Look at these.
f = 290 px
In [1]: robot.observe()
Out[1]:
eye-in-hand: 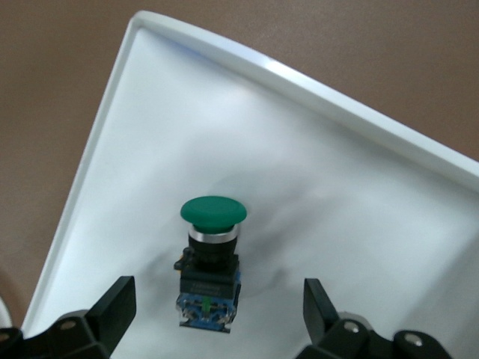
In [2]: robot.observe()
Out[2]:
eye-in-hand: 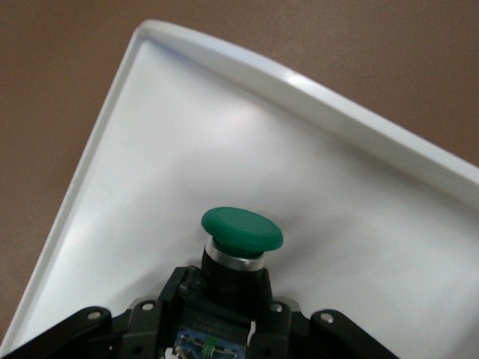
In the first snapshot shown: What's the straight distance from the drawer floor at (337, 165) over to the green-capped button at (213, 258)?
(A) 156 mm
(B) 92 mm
B
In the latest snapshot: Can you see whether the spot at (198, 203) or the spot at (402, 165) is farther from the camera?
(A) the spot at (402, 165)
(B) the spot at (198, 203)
B
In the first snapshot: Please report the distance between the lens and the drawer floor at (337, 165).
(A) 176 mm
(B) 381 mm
A
